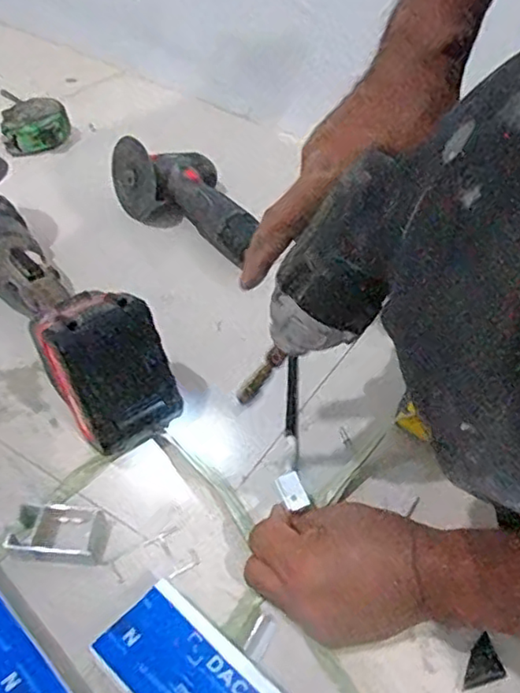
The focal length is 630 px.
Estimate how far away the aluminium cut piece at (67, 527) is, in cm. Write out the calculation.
Edge pixels: (6, 536), (106, 550)
Actual size ≈ 7.3 cm
Size in the image = √((106 - 6)² + (550 - 536)²) = 101 px
Distance = focal length × actual size / size in the image = 630 × 7.3 / 101 = 45.5 cm
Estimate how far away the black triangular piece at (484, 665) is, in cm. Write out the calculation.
Edge pixels: (483, 632), (482, 686)
Actual size ≈ 3.7 cm
Size in the image = √((483 - 482)² + (686 - 632)²) = 54 px
Distance = focal length × actual size / size in the image = 630 × 3.7 / 54 = 43.2 cm
